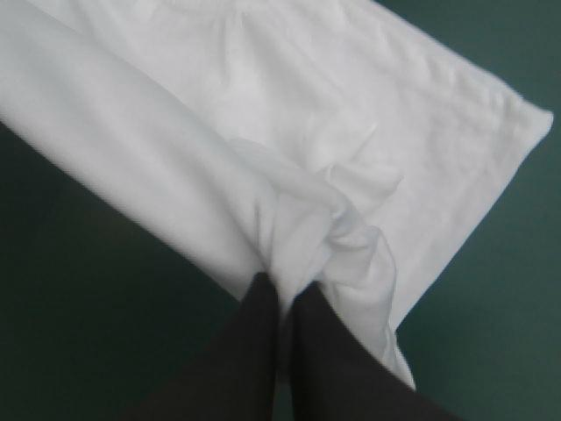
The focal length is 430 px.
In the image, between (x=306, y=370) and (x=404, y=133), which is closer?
(x=306, y=370)

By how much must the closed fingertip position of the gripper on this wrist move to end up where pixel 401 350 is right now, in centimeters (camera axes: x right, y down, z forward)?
(6.0, 4.9, 9.8)

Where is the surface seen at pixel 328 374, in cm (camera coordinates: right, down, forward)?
(0.8, 3.1, 7.2)

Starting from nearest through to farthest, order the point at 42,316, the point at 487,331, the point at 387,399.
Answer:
the point at 387,399, the point at 487,331, the point at 42,316

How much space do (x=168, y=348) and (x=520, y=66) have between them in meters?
0.246

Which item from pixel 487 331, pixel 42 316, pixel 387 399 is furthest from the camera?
pixel 42 316

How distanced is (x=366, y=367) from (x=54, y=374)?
0.835 feet

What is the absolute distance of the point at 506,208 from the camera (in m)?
0.220

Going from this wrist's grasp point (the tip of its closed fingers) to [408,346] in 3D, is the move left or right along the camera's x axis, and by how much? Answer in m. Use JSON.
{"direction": "right", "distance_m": 0.064}

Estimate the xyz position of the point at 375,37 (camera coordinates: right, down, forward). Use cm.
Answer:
(5.2, -8.4, 23.8)

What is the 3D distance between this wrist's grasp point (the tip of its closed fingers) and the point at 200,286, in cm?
13.7

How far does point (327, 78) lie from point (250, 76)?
1.61 inches

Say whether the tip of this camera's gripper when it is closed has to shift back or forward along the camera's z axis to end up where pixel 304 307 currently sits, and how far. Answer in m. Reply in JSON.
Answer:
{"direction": "back", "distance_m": 0.025}

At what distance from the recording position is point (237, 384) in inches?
2.70

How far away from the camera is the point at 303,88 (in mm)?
225

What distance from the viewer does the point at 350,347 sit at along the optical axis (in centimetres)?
8.2

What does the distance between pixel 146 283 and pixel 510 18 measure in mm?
252

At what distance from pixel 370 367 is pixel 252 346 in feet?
0.071

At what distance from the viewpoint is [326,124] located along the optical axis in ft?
0.726

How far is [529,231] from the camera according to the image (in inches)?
8.51

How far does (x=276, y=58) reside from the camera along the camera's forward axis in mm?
229

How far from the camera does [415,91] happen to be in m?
0.232

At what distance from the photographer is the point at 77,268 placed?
10.71 inches

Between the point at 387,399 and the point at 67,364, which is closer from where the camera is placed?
the point at 387,399

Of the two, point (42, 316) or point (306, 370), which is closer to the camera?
point (306, 370)

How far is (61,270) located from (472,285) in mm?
240

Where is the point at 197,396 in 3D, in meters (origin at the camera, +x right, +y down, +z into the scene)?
(-0.012, 0.030, 0.064)
